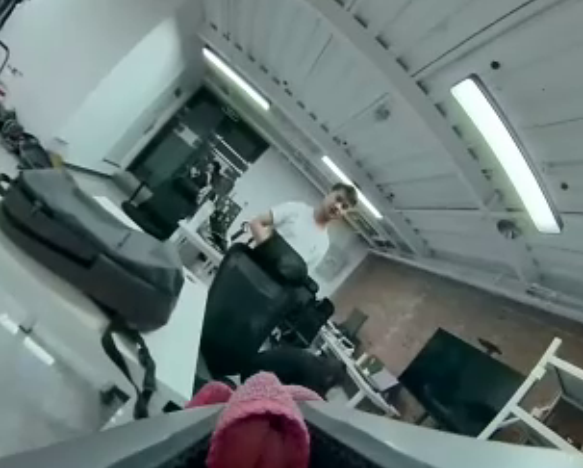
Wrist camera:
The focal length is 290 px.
Report the depth value at point (x=424, y=241). [feet]
15.3 ft

What's the distance from my viewpoint to point (x=218, y=178), in feet?
16.1 ft

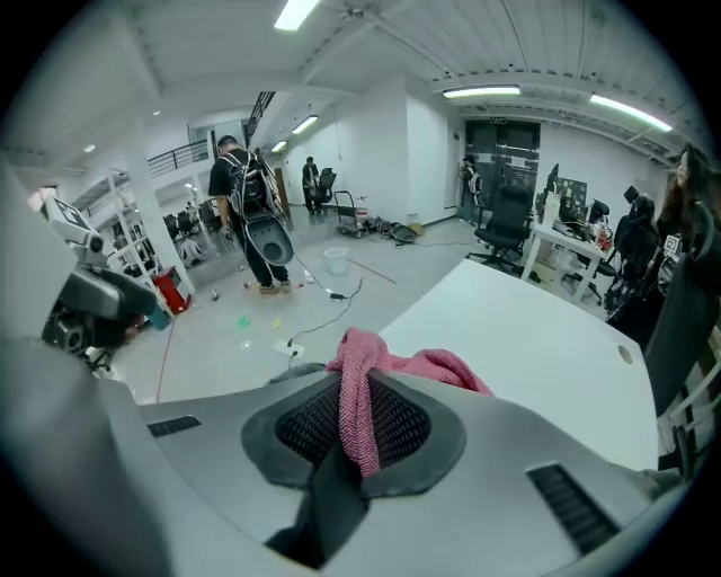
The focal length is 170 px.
Report the depth value at point (x=249, y=380). [feet]
3.2 ft

What's the distance from my viewpoint to point (x=451, y=157), in feet?
10.2 ft

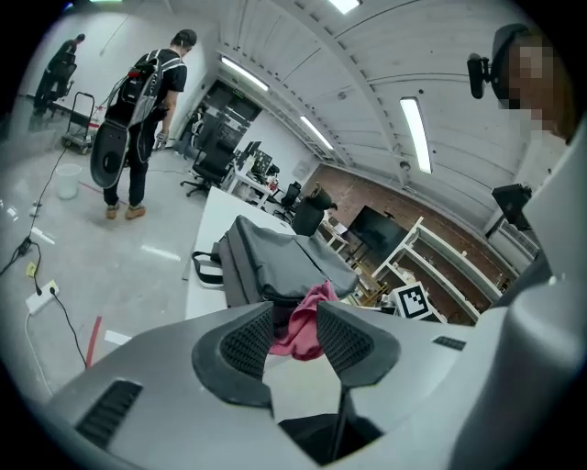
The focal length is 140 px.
Report the depth value at point (x=374, y=144). [feet]
8.4 ft

What's the distance from my viewpoint to point (x=341, y=148), in feet?
12.4 ft

